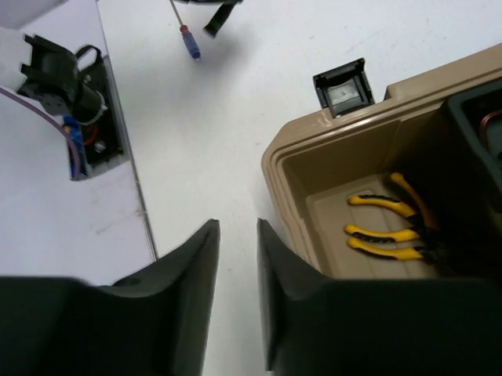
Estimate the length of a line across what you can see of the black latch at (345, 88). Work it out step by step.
True size ≈ 4.7 cm
Opposite edges: (319, 98), (367, 81)
Size in the image = √((367 − 319)² + (98 − 81)²) = 51 px
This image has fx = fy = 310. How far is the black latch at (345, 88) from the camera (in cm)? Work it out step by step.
Depth = focal length × true size / size in the image = 310 × 4.7 / 51 = 28.6 cm
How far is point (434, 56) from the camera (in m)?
0.421
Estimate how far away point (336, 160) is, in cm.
31.0
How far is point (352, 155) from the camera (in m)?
0.308
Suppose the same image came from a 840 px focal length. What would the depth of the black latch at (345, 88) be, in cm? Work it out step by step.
Depth = focal length × true size / size in the image = 840 × 4.7 / 51 = 77.4 cm
